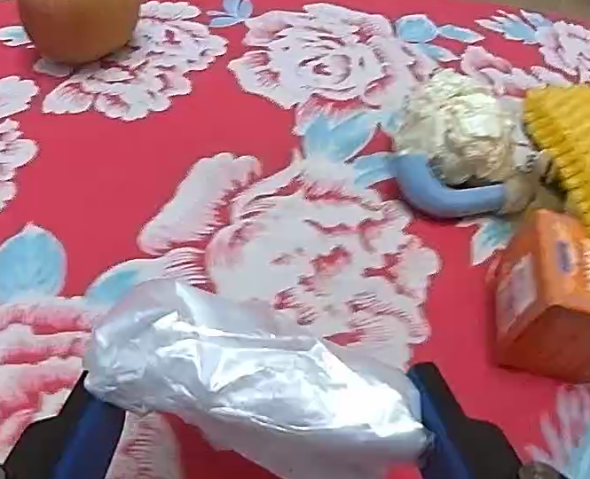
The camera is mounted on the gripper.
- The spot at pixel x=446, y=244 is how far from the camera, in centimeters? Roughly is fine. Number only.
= 23
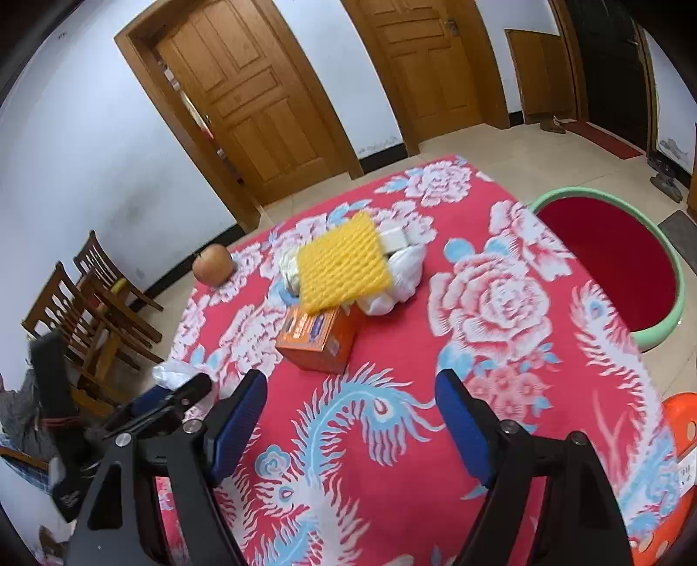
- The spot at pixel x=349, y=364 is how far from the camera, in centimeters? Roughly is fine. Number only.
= 23
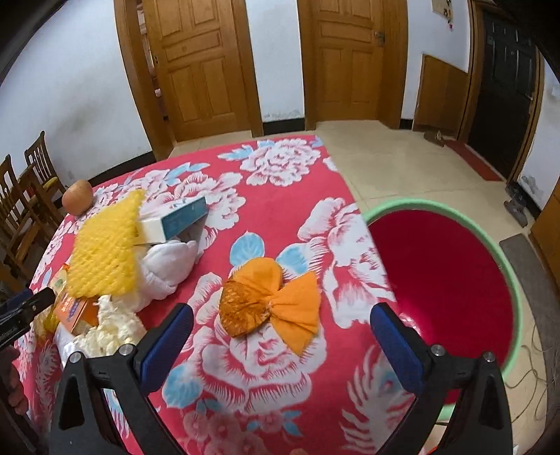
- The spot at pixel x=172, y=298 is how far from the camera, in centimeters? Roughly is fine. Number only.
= 16
